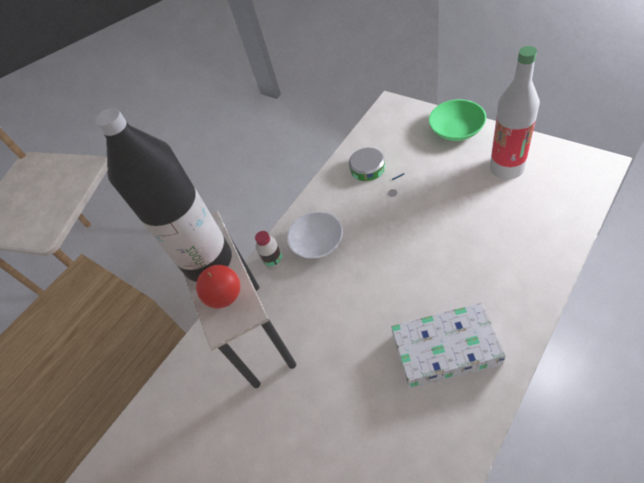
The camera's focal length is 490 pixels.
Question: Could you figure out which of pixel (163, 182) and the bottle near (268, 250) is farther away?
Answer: the bottle near (268, 250)

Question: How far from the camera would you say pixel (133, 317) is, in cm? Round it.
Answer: 145 centimetres

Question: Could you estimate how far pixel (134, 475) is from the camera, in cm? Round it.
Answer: 87 centimetres

